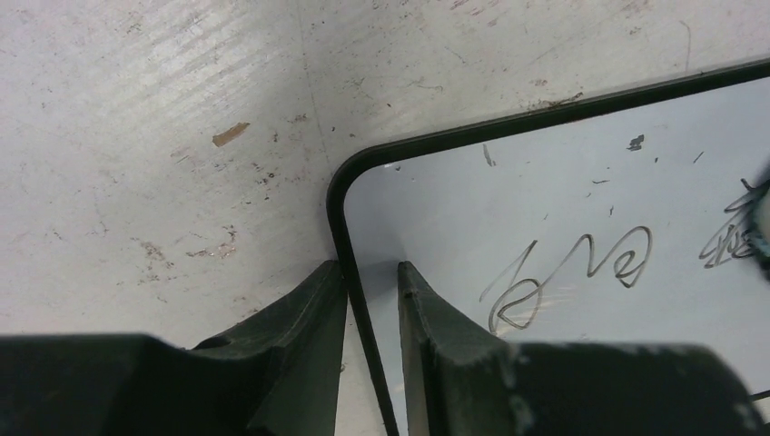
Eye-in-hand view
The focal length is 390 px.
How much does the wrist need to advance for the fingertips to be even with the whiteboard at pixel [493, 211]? About 1.8 cm.
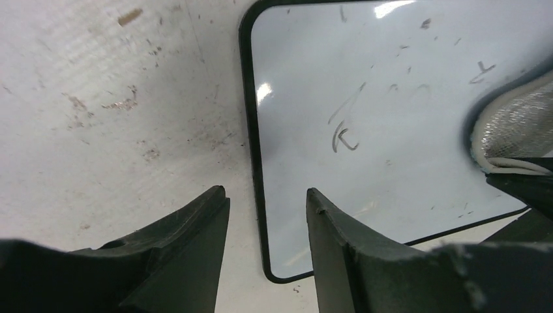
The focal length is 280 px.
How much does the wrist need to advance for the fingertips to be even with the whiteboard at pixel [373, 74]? About 7.7 cm.
